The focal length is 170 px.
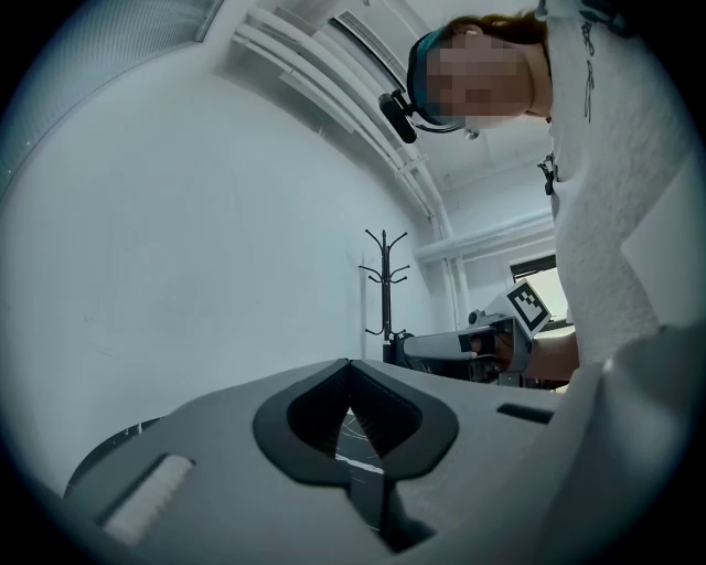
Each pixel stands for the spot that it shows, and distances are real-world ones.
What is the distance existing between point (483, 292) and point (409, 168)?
5.691 ft

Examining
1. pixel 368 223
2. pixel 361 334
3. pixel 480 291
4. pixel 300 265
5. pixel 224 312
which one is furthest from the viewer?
pixel 480 291

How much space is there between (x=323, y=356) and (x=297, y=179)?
1.065 metres

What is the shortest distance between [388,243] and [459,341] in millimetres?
1533

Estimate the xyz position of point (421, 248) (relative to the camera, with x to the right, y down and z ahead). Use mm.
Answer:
(930, -414, 2076)

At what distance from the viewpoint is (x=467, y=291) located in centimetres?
179.5

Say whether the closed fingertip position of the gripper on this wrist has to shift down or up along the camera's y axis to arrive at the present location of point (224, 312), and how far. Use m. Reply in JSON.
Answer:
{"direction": "down", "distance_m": 0.072}

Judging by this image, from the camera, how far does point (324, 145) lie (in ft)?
3.977

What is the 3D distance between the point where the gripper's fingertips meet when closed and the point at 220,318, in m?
0.657

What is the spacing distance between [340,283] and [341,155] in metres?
1.249

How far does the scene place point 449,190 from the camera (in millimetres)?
2213

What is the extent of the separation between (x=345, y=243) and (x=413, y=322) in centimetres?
110.7

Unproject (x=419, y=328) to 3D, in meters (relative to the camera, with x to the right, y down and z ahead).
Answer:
(0.768, 0.541, 1.753)

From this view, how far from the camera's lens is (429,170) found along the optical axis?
1.960 metres

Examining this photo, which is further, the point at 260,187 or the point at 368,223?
the point at 368,223

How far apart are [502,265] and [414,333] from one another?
1.473 m

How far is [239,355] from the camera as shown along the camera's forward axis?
54.4 cm

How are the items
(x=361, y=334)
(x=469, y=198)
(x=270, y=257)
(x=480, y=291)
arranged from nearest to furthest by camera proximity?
(x=270, y=257) < (x=361, y=334) < (x=480, y=291) < (x=469, y=198)

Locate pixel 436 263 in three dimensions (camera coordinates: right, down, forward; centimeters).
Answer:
(127.4, -25.6, 233.1)

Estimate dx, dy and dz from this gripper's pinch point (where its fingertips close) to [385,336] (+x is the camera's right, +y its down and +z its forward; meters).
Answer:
(0.196, 0.279, 0.841)

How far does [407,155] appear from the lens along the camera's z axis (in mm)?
1470

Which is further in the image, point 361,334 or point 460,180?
point 460,180

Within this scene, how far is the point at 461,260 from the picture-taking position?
193.7 centimetres

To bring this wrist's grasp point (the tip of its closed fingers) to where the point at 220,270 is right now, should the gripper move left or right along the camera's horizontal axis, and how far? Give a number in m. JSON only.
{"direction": "left", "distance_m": 0.525}

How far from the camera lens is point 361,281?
3.851 ft

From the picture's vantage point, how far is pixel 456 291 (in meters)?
1.909

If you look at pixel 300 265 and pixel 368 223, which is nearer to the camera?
pixel 300 265
